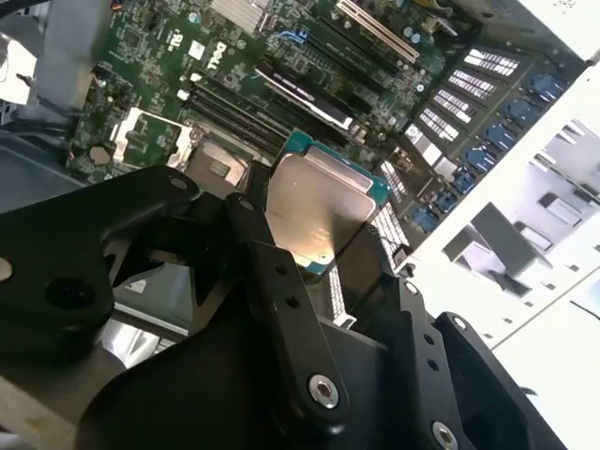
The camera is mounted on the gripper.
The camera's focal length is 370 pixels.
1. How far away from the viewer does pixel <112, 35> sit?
33.5 cm.
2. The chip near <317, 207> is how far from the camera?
14.7 cm.
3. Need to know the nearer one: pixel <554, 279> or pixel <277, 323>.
Pixel <277, 323>.
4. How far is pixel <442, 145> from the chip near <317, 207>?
20.1 cm.
